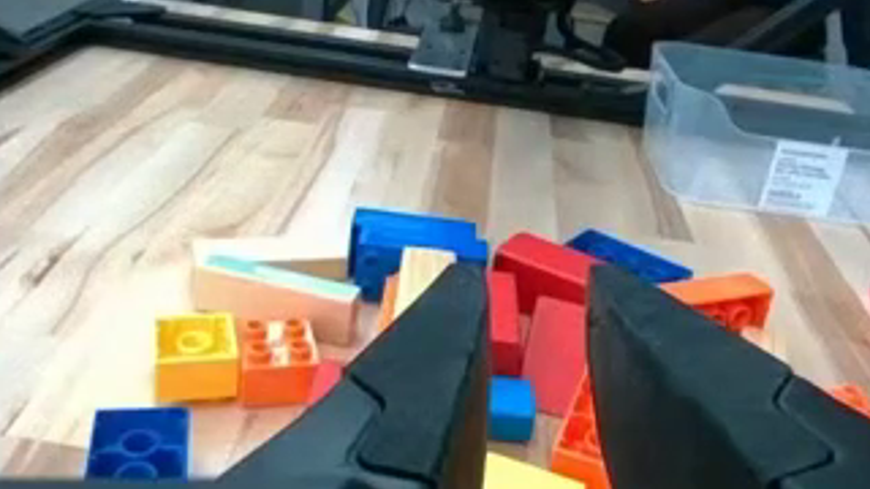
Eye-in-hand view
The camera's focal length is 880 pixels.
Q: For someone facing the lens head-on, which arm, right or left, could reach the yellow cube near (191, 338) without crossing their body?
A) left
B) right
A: B)
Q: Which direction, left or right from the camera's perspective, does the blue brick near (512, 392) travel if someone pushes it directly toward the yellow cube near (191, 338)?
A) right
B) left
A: B)
